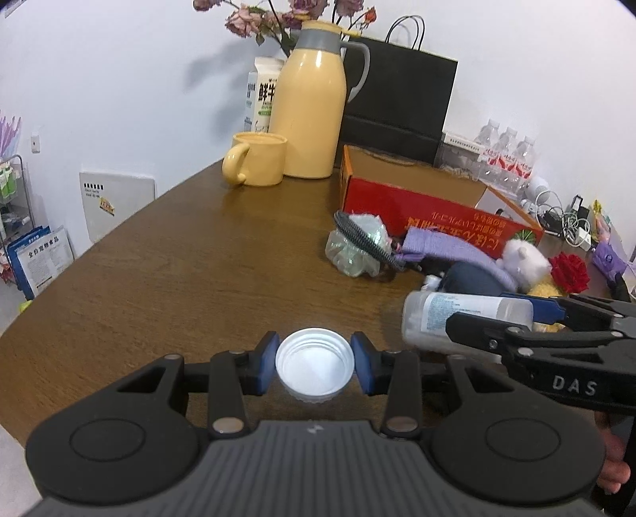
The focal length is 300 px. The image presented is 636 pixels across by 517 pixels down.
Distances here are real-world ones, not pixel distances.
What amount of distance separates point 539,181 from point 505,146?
0.467ft

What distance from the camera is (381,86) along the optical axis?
55.9 centimetres

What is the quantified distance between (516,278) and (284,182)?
396 mm

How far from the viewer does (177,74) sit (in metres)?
0.670

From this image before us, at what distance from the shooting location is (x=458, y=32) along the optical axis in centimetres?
51.8

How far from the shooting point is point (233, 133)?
0.757 metres

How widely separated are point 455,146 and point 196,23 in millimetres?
774

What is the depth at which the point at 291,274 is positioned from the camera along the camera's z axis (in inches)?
11.24

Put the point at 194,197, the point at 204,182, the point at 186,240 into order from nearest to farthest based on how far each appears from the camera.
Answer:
the point at 186,240, the point at 194,197, the point at 204,182

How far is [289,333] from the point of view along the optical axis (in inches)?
8.70

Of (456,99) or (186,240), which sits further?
(456,99)

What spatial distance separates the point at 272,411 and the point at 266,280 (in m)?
0.132

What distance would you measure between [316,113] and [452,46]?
458 mm

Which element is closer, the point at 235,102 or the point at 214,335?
the point at 214,335

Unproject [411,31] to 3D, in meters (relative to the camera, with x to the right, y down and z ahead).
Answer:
(0.239, -0.590, 0.545)

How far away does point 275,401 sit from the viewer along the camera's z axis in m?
0.170

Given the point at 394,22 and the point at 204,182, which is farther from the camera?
the point at 394,22

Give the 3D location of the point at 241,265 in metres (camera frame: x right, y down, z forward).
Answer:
(-0.073, -0.001, 0.285)

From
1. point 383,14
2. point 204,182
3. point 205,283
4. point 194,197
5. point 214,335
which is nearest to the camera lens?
point 214,335

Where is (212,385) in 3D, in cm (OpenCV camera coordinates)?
(-3.0, 3.4, 7.7)

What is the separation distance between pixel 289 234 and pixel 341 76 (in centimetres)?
33.9

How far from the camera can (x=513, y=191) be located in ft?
2.194

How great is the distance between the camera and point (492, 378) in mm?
76
